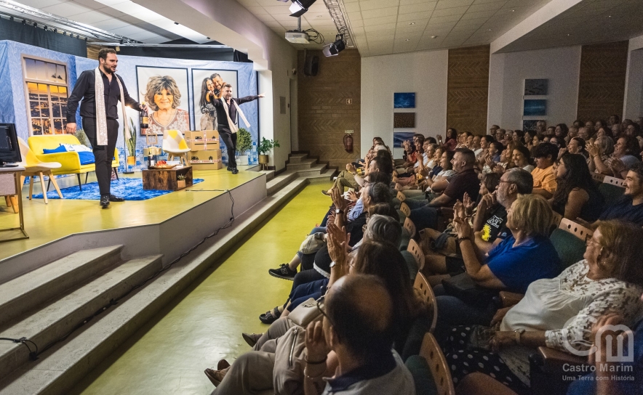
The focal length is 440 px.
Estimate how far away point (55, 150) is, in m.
6.793
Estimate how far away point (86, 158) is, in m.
7.111
